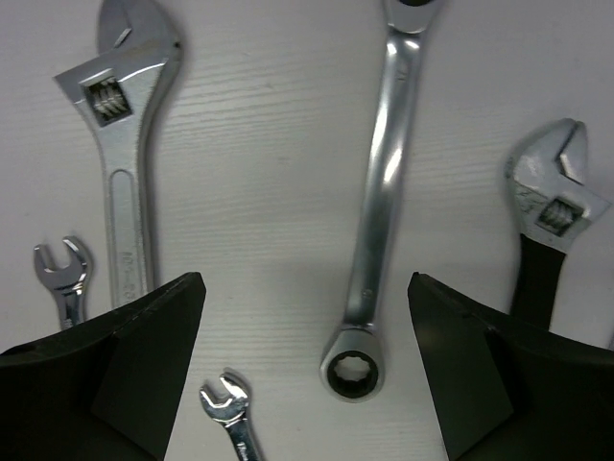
**Question:** Give the depth of the black-handled wrench @ [546, 241] relative to the camera.
**Answer:** 187 millimetres

**Question:** Quick one: depth of the ratchet wrench @ [376, 212]?
**Answer:** 194 millimetres

**Question:** Quick check: how far is the ratchet wrench @ [376, 212] from the point at [236, 44]?
**Answer:** 110 millimetres

**Question:** what is distance of the point at [182, 31] to the camera
**Answer:** 189 millimetres

**Question:** Camera-to-adjustable wrench @ [123, 173] range?
**Answer:** 199 millimetres

**Question:** From this vantage point, how far off is the point at [241, 51]?
**Answer:** 189 millimetres

